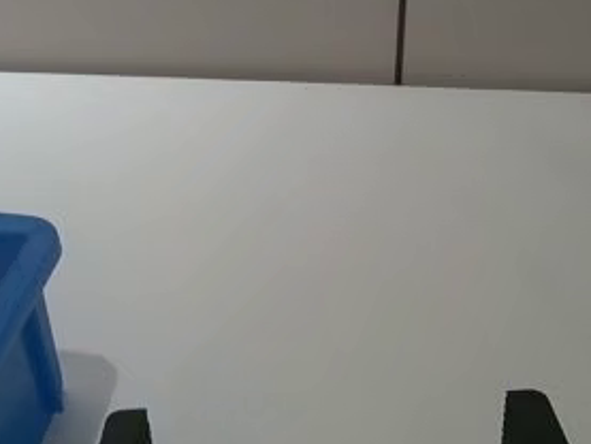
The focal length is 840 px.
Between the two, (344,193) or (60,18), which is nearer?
(344,193)

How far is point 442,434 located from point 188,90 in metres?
0.273

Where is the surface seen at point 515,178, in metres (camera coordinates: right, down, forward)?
(0.110, -0.022, 0.421)

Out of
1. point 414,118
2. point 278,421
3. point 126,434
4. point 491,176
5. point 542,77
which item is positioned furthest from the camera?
point 542,77

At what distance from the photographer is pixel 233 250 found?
1.259 ft

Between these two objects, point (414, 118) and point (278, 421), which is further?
point (414, 118)

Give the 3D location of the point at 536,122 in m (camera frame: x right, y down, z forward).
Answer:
(0.132, -0.054, 0.458)

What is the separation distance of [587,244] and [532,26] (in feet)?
0.530

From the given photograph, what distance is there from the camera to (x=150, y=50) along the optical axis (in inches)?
20.53

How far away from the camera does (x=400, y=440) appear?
299 mm

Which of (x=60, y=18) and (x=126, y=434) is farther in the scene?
(x=60, y=18)

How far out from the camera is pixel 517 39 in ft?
1.614

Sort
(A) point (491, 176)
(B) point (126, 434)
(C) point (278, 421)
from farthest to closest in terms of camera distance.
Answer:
(A) point (491, 176)
(C) point (278, 421)
(B) point (126, 434)

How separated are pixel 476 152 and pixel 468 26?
0.094 metres

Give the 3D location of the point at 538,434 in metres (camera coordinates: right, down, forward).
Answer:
(0.048, 0.041, 0.164)

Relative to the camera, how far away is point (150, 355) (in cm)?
33.3

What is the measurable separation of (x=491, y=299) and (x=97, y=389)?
165 millimetres

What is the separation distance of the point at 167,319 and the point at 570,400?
0.162m

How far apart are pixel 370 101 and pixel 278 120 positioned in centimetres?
5.4

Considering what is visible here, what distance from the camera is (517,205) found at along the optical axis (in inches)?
15.91

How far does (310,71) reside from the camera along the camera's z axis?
1.701ft

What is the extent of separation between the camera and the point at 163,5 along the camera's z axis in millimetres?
503

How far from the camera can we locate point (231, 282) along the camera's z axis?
1.203 ft
